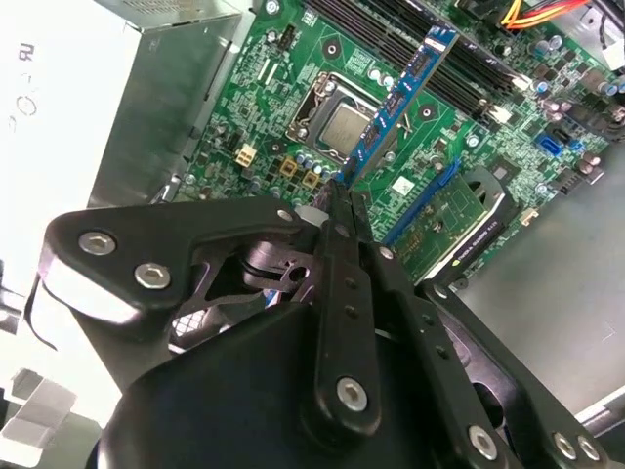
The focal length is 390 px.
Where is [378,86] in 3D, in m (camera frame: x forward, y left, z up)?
(0.251, -0.044, 0.094)

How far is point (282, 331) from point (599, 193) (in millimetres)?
264

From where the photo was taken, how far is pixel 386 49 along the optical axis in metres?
0.236

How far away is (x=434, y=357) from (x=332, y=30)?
214 millimetres

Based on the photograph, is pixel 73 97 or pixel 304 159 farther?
pixel 304 159

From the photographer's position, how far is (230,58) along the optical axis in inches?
9.77

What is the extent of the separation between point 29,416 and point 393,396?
1.004 feet

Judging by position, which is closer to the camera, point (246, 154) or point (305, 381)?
point (305, 381)

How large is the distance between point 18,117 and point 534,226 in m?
0.314

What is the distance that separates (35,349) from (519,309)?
0.902ft

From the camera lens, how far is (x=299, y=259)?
12.2 centimetres

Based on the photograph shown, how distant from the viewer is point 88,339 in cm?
6.9

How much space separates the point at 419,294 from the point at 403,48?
0.580 feet

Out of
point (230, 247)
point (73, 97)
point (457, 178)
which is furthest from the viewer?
point (457, 178)

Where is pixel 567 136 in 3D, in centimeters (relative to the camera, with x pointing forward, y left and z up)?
(25.5, -17.1, 6.3)

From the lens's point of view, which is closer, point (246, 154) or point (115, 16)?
point (115, 16)

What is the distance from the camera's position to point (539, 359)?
225 millimetres

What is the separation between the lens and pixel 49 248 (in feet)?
0.226

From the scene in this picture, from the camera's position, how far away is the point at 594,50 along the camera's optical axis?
23.2 cm

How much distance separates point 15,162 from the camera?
5.34 inches

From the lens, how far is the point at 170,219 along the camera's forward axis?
3.57 inches

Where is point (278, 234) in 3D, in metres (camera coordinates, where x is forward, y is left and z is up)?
(0.114, 0.010, -0.001)

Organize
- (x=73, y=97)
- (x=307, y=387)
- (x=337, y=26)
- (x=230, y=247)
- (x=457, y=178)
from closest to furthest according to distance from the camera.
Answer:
(x=307, y=387)
(x=230, y=247)
(x=73, y=97)
(x=337, y=26)
(x=457, y=178)
